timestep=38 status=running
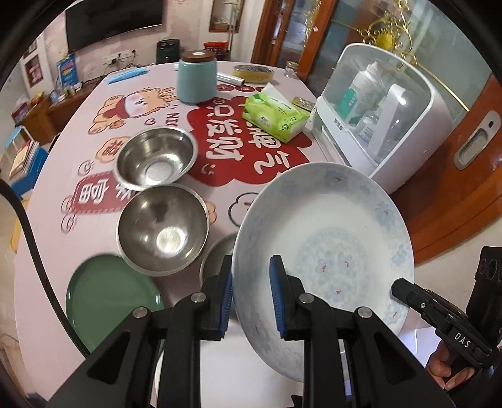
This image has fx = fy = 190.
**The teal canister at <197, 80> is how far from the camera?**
38 cm.

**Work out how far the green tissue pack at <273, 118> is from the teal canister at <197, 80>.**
22 cm.

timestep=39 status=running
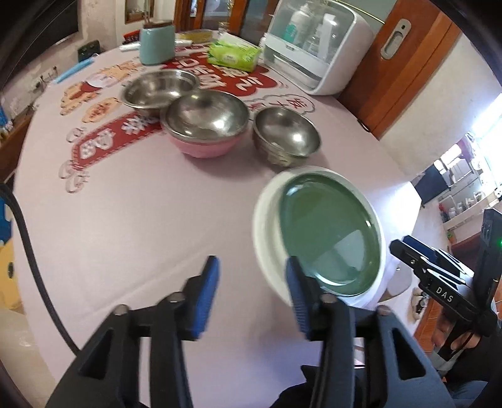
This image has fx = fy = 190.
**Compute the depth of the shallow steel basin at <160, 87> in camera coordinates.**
30 cm.

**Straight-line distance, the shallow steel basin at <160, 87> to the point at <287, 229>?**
37 cm.

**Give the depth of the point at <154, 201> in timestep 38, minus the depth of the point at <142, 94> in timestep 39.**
-4 cm.

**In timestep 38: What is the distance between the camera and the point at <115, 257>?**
23 cm.

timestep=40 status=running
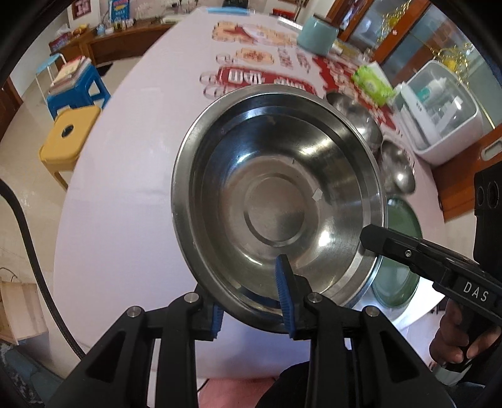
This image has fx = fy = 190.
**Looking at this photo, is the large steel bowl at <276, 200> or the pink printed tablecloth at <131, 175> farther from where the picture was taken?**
The pink printed tablecloth.

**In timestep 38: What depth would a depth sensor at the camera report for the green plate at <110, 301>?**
20 cm.

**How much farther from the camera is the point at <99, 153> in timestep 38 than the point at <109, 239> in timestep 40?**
14 cm.

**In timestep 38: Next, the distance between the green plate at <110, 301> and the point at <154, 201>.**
16 cm.

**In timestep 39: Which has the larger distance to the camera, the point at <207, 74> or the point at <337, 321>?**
The point at <207, 74>.

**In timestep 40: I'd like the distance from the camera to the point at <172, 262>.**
19 cm.

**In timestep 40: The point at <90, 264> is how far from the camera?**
17 cm.

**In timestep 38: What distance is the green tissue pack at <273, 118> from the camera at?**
39 cm.

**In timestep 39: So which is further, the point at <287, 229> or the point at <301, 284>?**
The point at <287, 229>.

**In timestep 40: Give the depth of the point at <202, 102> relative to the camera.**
27 cm.

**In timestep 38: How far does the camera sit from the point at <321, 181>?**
16 cm.

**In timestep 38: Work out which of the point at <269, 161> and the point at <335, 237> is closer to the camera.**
The point at <335, 237>.

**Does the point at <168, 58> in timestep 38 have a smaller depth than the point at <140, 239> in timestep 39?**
No.

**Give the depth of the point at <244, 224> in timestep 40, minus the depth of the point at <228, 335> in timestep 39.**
-5 cm.

